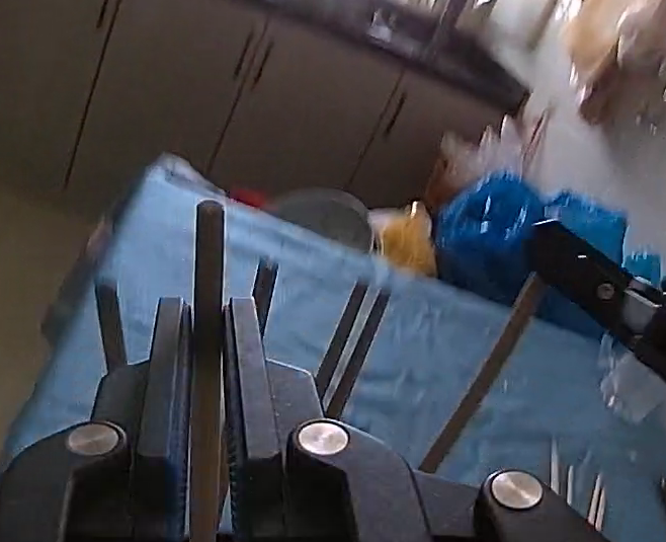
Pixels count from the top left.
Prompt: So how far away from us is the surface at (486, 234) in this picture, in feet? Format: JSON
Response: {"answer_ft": 3.3}

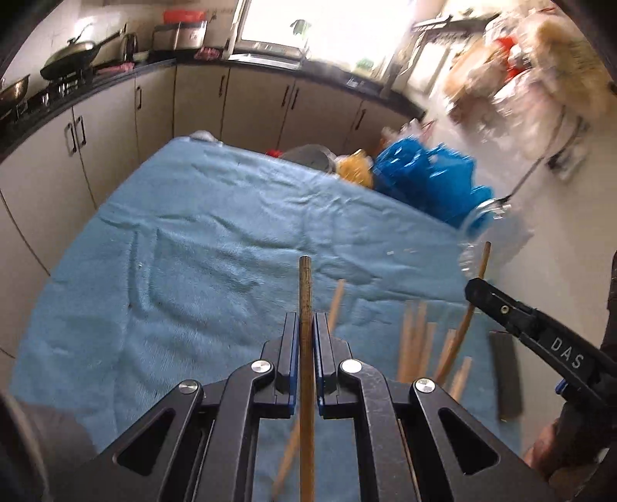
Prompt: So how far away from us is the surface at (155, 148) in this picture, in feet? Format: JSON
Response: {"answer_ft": 3.6}

